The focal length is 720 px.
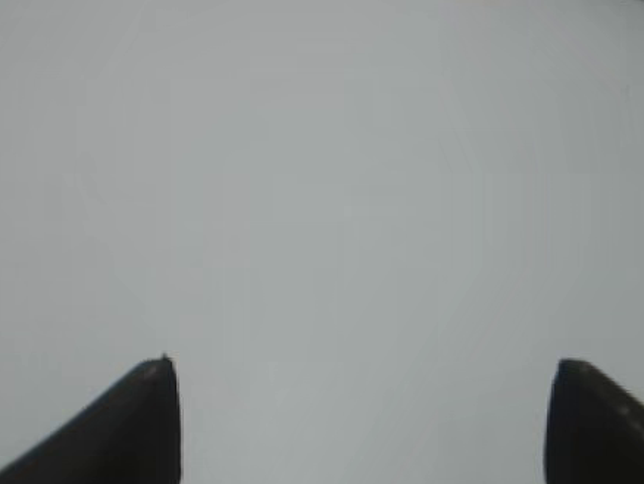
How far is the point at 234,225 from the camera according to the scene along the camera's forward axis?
0.391 metres

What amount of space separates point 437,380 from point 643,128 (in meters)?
0.211

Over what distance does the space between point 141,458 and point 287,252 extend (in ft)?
0.917

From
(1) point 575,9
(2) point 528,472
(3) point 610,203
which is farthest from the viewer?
(1) point 575,9

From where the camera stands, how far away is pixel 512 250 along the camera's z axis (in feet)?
1.241

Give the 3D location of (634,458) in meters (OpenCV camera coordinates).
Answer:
(0.038, 0.026, 0.088)

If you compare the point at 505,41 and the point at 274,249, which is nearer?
the point at 274,249

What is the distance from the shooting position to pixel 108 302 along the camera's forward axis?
0.366 metres

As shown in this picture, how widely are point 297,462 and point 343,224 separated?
0.129 m

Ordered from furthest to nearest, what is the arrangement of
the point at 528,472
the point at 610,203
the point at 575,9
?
1. the point at 575,9
2. the point at 610,203
3. the point at 528,472

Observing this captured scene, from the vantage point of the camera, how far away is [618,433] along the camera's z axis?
0.303ft

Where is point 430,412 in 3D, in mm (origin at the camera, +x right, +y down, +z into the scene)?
(50, 78, 331)

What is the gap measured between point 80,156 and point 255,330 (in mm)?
152

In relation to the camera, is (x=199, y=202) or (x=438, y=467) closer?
(x=438, y=467)

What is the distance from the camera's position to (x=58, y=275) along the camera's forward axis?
373mm

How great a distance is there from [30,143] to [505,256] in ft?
0.899

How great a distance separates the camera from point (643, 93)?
44.3 cm

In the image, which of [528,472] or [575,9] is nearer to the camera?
[528,472]

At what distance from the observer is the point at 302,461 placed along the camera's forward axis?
321 millimetres

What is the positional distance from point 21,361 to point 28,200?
0.095 m

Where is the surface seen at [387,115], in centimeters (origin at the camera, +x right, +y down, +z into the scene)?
(4.0, -7.7, 43.5)

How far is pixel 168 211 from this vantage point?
1.301ft

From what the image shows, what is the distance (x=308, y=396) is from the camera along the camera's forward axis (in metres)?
0.337
